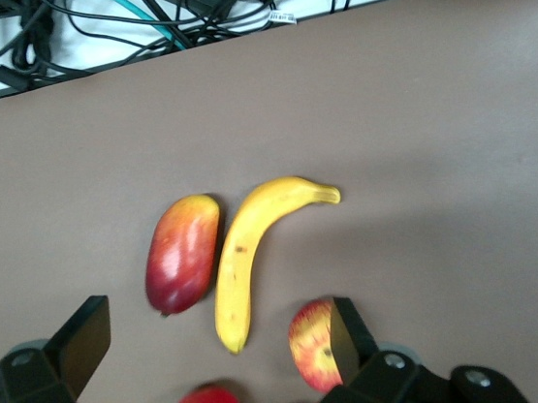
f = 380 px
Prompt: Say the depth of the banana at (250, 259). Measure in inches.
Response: Roughly 14.1 inches.

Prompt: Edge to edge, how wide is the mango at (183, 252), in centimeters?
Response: Roughly 6.3 centimeters.

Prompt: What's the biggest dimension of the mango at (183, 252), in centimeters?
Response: Roughly 11.4 centimeters.

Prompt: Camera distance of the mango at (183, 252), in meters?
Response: Roughly 0.350 meters.

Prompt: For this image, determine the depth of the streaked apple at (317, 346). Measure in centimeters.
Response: Roughly 31.9 centimeters.

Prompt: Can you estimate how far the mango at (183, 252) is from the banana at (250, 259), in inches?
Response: Roughly 2.5 inches.

